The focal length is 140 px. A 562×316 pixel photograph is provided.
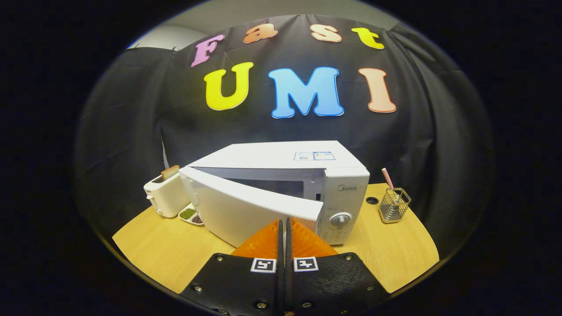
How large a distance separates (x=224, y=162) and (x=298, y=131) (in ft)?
1.405

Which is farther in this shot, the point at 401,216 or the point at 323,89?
the point at 323,89

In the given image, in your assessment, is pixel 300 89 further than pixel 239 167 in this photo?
Yes

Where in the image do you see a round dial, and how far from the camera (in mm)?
[340, 219], 238 mm

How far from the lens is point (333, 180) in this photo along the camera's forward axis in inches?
8.59

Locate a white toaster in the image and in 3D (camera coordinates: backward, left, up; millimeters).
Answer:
[164, 195], at (-387, 452, -137)

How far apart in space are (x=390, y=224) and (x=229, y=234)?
467 millimetres

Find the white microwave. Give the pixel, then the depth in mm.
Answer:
(281, 175), 249 mm

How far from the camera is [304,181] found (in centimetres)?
24.5

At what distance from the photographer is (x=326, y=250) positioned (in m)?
0.082

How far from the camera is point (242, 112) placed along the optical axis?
0.656 metres

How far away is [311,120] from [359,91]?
0.969 feet

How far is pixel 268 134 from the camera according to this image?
2.206ft

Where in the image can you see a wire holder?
(394, 205)

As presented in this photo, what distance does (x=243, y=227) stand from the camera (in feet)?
0.660

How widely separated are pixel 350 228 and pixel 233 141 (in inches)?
26.70

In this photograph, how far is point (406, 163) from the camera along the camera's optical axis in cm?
56.7

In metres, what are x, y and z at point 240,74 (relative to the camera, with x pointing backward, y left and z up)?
(-0.590, 0.235, 0.539)

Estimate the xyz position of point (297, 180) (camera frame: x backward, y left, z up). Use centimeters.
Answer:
(-24.6, -2.0, -3.2)

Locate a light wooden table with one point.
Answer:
(158, 254)

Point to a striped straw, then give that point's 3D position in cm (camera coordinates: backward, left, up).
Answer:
(387, 177), at (-38.7, -34.0, -5.4)

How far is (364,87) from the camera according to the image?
514 millimetres

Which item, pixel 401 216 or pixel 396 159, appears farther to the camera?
pixel 396 159
